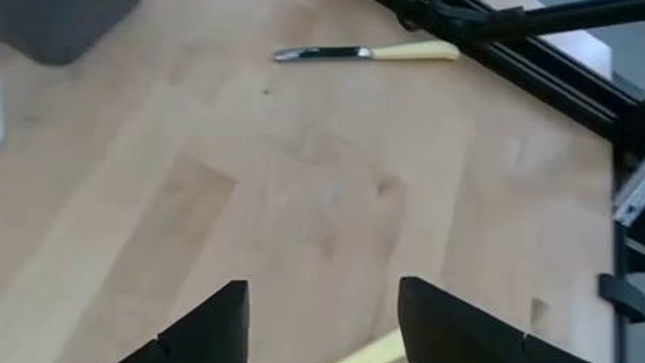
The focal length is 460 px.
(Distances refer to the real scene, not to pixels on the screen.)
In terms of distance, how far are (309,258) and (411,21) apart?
30.2 centimetres

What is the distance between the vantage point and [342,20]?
47.2 centimetres

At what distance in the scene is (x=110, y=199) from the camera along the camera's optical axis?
299mm

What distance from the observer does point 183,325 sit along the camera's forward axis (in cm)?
7.6

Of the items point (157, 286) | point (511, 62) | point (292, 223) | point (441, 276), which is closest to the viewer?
point (157, 286)

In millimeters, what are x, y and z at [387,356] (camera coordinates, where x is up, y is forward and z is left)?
(-124, 321, -46)

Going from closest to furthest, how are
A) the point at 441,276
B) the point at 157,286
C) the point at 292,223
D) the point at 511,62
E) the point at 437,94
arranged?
the point at 157,286, the point at 292,223, the point at 441,276, the point at 437,94, the point at 511,62

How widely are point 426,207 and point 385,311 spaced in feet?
0.349

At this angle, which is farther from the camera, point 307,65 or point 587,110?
point 587,110

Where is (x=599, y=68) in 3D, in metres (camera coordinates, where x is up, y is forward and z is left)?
(0.134, 0.586, -0.328)

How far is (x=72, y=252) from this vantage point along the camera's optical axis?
274 millimetres

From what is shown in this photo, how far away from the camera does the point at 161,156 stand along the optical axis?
328 millimetres

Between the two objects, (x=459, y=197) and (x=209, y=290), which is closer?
(x=209, y=290)

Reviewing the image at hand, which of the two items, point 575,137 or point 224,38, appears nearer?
point 224,38

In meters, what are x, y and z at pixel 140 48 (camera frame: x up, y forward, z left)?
(0.107, 0.363, 0.148)

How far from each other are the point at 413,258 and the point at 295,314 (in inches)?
4.55

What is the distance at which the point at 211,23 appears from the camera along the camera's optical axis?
0.405m

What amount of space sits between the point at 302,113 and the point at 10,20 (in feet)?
0.735

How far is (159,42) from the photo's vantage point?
1.225 ft

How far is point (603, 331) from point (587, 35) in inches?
15.20

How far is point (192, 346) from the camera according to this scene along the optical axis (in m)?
0.068

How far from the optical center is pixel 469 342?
7.4 centimetres
